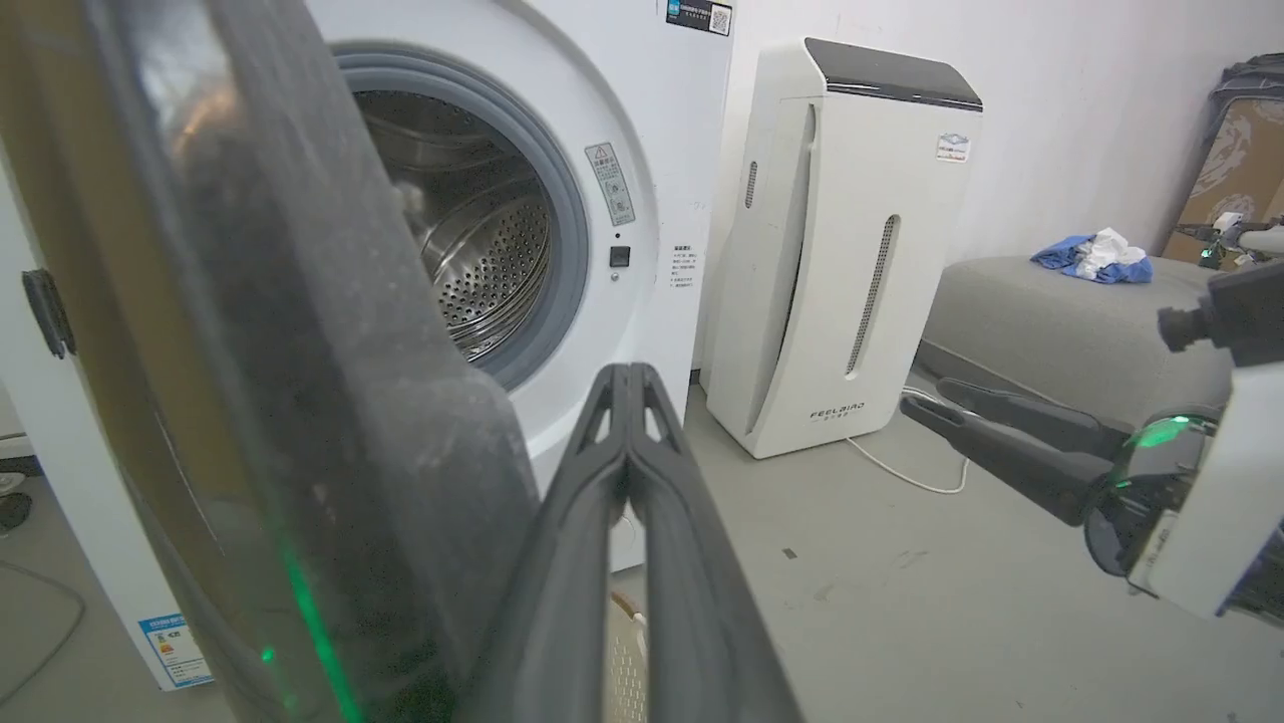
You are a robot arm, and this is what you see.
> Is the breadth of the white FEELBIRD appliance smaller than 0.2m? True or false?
False
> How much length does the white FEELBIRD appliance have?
0.740m
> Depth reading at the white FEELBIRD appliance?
0.827m
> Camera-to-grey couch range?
1.030m
